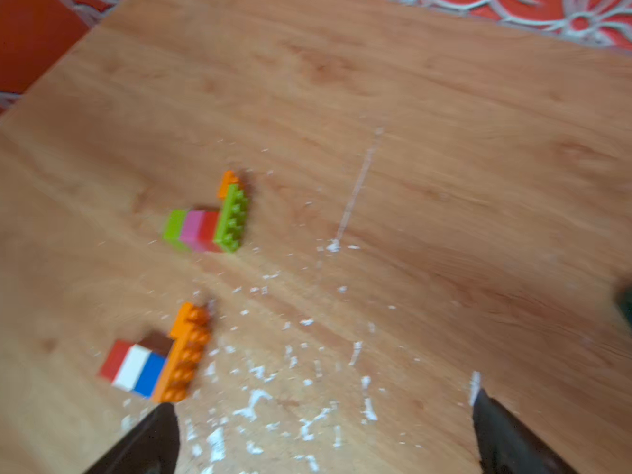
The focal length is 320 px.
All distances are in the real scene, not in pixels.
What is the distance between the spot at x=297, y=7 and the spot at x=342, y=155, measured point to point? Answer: 27.5 centimetres
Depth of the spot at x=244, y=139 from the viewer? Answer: 40.4 centimetres
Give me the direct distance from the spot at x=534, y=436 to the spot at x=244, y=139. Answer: 39.2 centimetres
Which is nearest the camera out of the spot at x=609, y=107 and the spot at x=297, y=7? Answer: The spot at x=609, y=107
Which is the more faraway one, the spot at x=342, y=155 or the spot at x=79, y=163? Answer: The spot at x=79, y=163
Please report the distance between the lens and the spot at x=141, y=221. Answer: 38.2 centimetres
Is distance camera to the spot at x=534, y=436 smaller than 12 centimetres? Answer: Yep
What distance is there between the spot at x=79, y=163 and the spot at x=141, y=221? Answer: 14.5 centimetres
